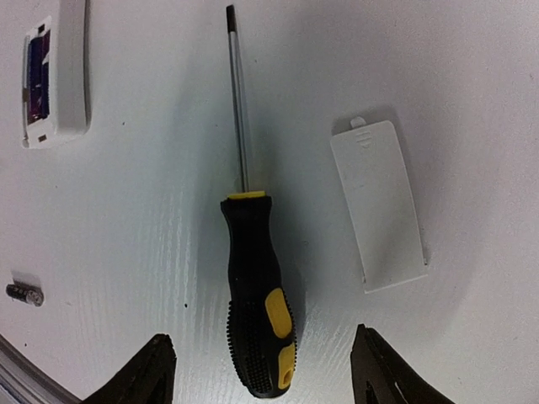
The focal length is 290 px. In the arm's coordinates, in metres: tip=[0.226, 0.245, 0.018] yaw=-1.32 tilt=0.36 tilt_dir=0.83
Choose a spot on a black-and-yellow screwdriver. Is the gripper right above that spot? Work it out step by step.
Black-and-yellow screwdriver: pixel (253, 295)
Where the gripper would land: (261, 349)
Gap right in the image ≈ -0.003 m
Gap up in the image ≈ 0.020 m
Image right, in the arm's axes = (cos(yaw), sin(yaw)) = (cos(-1.32), sin(-1.32)) = (0.248, -0.969)
Image up, in the arm's axes = (-sin(yaw), cos(yaw)) = (0.969, 0.248)
Move = gap right × image right + gap up × image up = -0.003 × (0.248, -0.969) + 0.020 × (0.969, 0.248) = (0.019, 0.008) m
Goal = tip + move = (0.226, 0.245) + (0.019, 0.008) = (0.245, 0.253) m
Length of the move = √(0.019² + 0.008²) = 0.021 m
Lined up (within 0.02 m)? 0.021 ≥ 0.02, so no
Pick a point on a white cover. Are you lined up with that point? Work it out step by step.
White cover: pixel (379, 207)
Where the gripper would land: (261, 349)
Gap right in the image ≈ 0.040 m
Gap up in the image ≈ 0.048 m
Image right, in the arm's axes = (cos(yaw), sin(yaw)) = (cos(-1.32), sin(-1.32)) = (0.248, -0.969)
Image up, in the arm's axes = (-sin(yaw), cos(yaw)) = (0.969, 0.248)
Move = gap right × image right + gap up × image up = 0.040 × (0.248, -0.969) + 0.048 × (0.969, 0.248) = (0.056, -0.027) m
Goal = tip + move = (0.226, 0.245) + (0.056, -0.027) = (0.282, 0.218) m
Length of the move = √(0.056² + (-0.027)²) = 0.062 m
Lined up (within 0.02 m)? 0.062 ≥ 0.02, so no
